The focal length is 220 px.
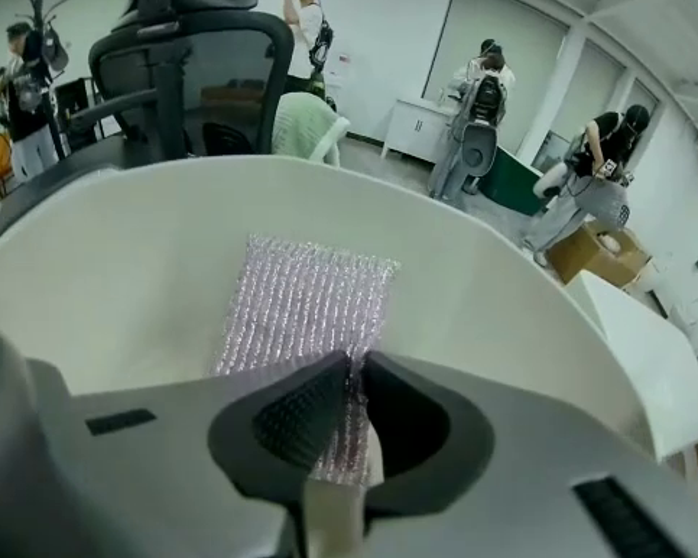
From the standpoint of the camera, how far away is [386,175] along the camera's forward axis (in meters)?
2.135

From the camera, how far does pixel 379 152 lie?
101.02 inches

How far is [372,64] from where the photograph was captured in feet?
6.573

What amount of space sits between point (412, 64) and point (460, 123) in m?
1.501

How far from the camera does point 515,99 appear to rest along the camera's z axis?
1795 mm

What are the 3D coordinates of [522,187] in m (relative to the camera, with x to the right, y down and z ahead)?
(2.111, -1.050, 2.040)

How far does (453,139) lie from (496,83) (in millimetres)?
608

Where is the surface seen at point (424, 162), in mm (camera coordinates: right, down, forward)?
(1037, -1584, 2618)

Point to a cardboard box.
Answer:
(600, 256)

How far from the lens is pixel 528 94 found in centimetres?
167.8

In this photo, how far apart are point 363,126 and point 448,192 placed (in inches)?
66.23

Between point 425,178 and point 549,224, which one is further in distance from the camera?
point 425,178

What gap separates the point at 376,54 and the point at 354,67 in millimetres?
339

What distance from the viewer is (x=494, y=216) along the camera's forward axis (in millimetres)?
2068

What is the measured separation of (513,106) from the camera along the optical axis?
6.132 feet

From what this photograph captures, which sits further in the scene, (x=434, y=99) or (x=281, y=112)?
(x=434, y=99)

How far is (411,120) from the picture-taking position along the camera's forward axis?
2.105 metres

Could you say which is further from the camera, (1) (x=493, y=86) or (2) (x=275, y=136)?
(1) (x=493, y=86)
